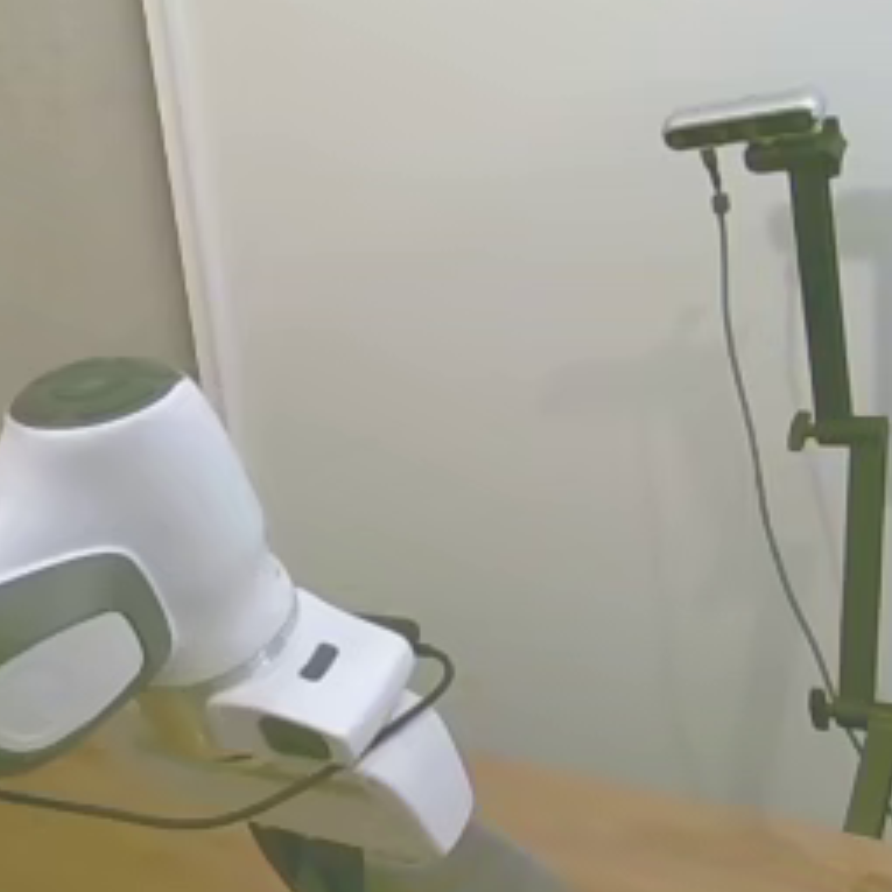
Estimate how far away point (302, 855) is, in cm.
70.2
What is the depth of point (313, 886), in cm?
72.0
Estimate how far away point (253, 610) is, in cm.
58.9
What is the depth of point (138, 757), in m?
0.70
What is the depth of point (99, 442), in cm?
52.6
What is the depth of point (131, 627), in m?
0.54
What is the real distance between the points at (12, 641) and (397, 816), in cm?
20.6
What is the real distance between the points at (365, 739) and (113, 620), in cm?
12.5
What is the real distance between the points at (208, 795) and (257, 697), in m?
0.12
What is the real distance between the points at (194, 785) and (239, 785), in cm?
3.3
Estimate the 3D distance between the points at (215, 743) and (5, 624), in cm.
13.5
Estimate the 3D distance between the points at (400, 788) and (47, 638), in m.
0.17
